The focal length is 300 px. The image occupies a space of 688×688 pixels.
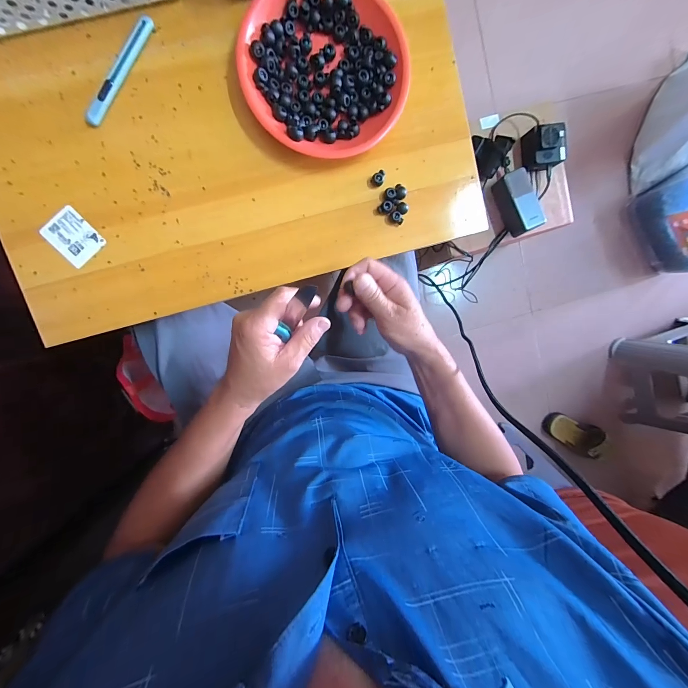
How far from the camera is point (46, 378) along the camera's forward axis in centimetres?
54.5

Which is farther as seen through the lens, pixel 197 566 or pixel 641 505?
pixel 641 505

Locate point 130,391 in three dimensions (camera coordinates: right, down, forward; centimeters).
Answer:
(-50.3, 11.2, 69.6)

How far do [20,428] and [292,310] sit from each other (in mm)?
542

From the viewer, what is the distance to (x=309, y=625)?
0.164 m

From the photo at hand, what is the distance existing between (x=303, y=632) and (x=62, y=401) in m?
0.659

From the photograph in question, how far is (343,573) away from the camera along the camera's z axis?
0.199 m

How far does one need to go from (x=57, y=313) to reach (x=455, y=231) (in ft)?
1.716

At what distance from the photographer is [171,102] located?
0.356 metres

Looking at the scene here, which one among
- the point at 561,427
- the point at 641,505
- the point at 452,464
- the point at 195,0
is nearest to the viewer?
the point at 452,464

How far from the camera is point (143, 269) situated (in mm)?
374

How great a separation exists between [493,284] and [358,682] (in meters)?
1.028

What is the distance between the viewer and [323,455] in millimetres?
317

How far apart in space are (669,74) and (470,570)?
5.168 ft

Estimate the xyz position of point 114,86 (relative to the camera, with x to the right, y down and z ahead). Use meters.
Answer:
(-0.266, -0.298, 0.343)

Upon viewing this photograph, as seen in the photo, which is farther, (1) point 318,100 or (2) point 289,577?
(1) point 318,100

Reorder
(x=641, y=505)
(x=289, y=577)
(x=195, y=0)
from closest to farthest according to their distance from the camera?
(x=289, y=577)
(x=195, y=0)
(x=641, y=505)

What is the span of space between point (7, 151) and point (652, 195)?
147.5 cm

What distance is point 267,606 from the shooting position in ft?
0.610

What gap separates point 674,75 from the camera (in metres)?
0.934

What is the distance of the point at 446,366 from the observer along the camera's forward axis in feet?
1.158

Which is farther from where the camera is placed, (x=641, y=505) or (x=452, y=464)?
(x=641, y=505)

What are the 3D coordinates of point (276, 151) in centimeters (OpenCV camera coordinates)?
(-8.5, -24.4, 37.5)
